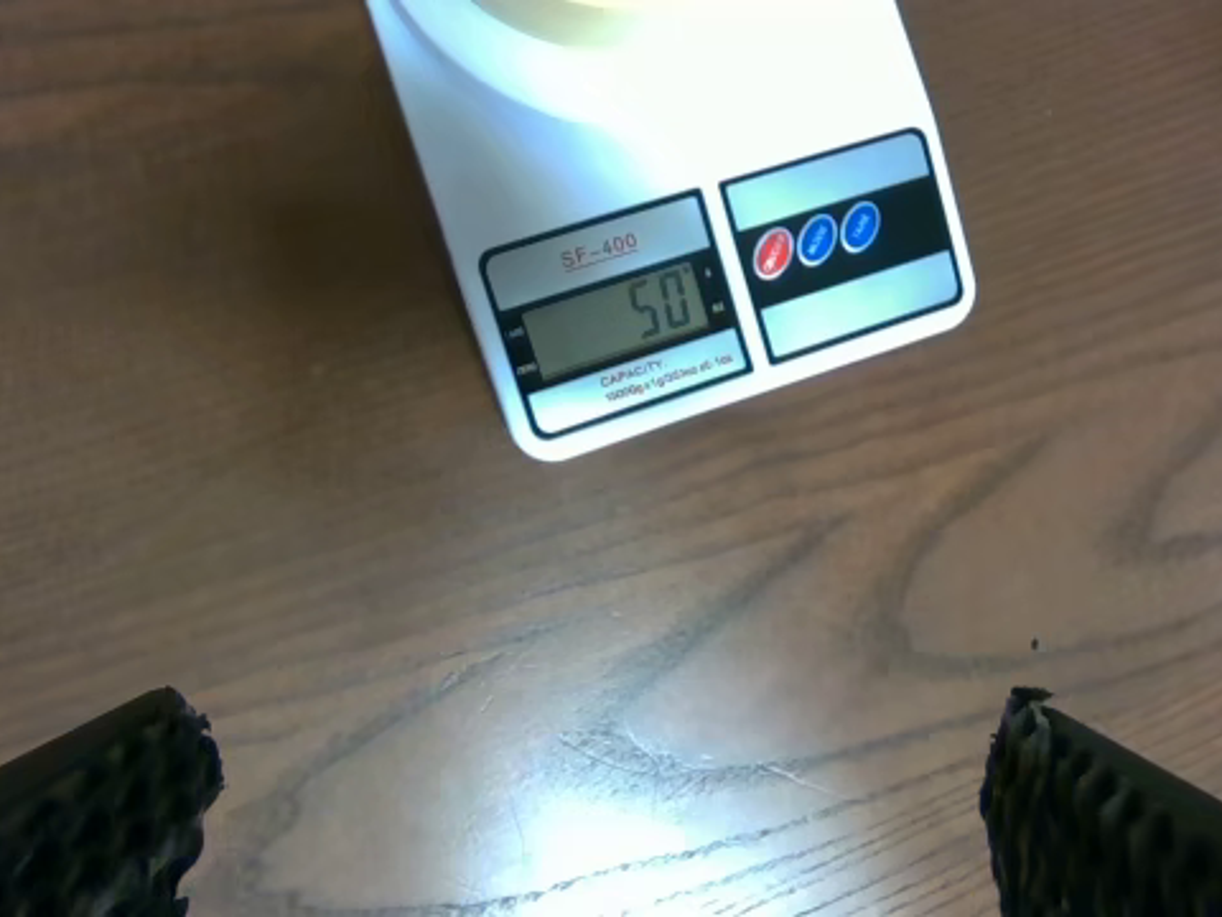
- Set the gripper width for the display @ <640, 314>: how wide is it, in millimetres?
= 20
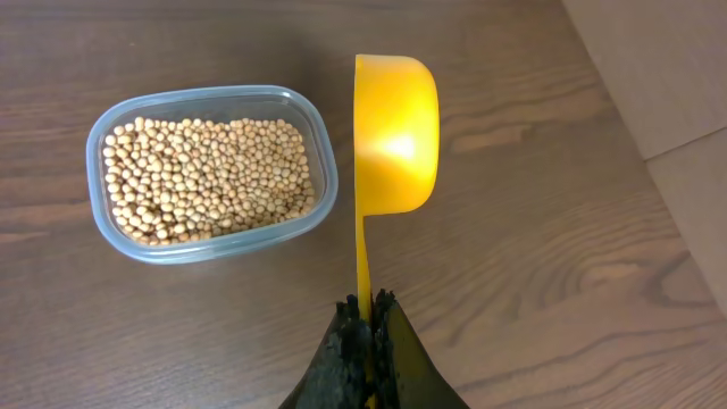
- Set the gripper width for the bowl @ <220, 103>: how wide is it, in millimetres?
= 158
